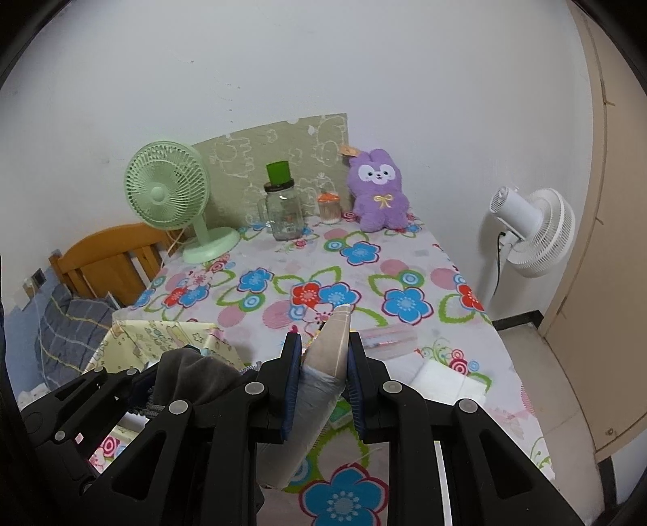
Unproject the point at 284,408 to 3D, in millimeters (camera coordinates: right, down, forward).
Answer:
(-12, 43, 72)

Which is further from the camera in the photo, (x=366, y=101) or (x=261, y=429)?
(x=366, y=101)

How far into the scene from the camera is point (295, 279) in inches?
18.27

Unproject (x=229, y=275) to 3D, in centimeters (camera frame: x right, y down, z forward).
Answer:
(-19.9, -0.4, 51.1)

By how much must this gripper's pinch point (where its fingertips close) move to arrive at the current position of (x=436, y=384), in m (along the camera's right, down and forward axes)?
(0.123, 0.080, 0.102)

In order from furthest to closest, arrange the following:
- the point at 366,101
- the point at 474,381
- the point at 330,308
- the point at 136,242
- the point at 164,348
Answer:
1. the point at 136,242
2. the point at 366,101
3. the point at 330,308
4. the point at 164,348
5. the point at 474,381

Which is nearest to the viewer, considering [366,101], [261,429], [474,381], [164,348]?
[261,429]

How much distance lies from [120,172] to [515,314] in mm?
1821

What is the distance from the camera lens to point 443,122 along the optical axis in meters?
0.536

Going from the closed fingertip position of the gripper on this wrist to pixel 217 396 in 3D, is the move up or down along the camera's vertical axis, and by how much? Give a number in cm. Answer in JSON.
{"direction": "down", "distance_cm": 1.8}

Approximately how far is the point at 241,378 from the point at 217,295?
0.383 metres

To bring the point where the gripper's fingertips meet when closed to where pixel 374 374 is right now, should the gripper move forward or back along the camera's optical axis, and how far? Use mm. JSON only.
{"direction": "back", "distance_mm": 40}

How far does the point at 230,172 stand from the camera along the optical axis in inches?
24.72

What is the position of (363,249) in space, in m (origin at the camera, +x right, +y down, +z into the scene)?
(0.088, -0.058, 0.519)

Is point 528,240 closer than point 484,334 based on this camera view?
No

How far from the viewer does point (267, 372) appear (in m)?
0.089

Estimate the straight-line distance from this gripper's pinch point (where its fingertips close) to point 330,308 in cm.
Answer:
26.1

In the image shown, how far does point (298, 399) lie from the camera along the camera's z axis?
0.312ft

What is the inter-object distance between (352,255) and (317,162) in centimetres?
30.1

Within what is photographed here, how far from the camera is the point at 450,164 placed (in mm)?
608

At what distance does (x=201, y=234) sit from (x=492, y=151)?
35.36 inches

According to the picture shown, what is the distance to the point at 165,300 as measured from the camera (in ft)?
1.545

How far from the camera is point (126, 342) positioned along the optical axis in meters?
0.279

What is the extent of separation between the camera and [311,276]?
18.33 inches

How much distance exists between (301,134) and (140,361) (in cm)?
62.1

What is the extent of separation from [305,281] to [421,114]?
1.787ft
